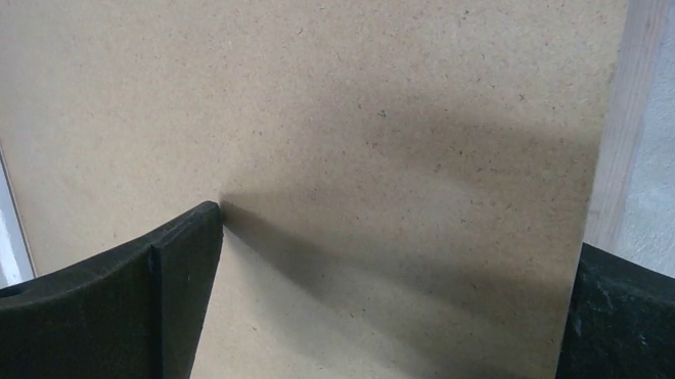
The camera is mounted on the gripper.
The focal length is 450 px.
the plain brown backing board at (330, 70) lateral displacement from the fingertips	left 0.6 centimetres
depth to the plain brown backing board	11.4 centimetres
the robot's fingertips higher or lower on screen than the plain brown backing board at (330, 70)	lower
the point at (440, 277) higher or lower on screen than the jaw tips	lower
